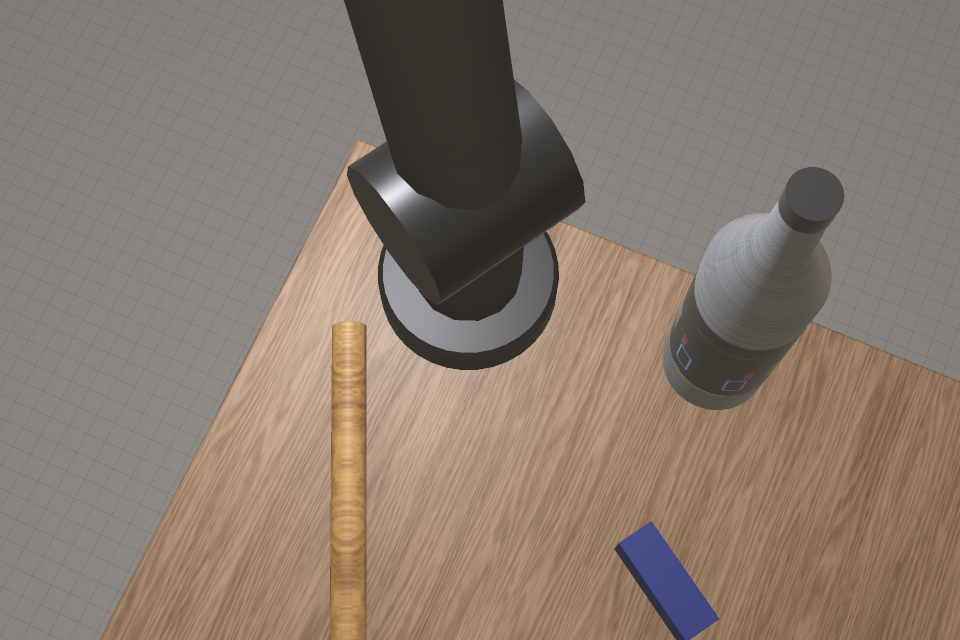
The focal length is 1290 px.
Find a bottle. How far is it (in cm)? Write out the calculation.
Position in the image: (753, 295)
Edge pixels: (708, 247), (808, 324)
Size in the image = √((808 − 708)² + (324 − 247)²) = 126 px
True size ≈ 7.3 cm
Distance from the camera = focal length × true size / size in the image = 1290 × 7.3 / 126 = 74.7 cm
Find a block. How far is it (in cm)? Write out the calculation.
Position in the image: (666, 583)
Edge pixels: (632, 534), (699, 631)
Size in the image = √((699 − 632)² + (631 − 534)²) = 118 px
True size ≈ 7.7 cm
Distance from the camera = focal length × true size / size in the image = 1290 × 7.7 / 118 = 84.2 cm
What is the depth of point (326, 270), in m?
0.966
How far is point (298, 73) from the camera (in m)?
1.783
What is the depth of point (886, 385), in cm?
93.7
